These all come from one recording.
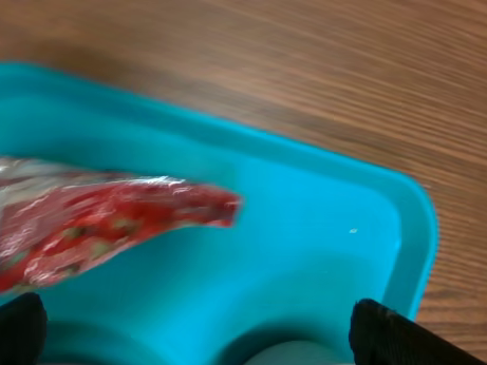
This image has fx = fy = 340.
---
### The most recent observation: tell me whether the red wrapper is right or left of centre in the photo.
Left

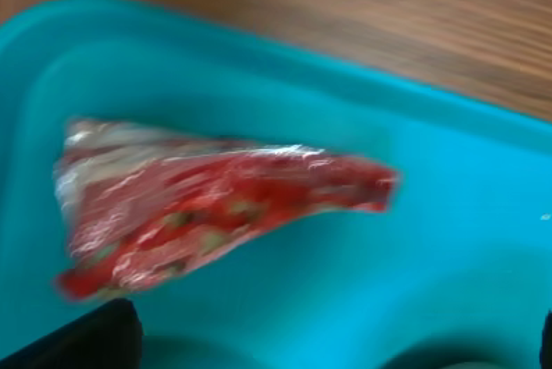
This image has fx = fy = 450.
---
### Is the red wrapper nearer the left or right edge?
Left

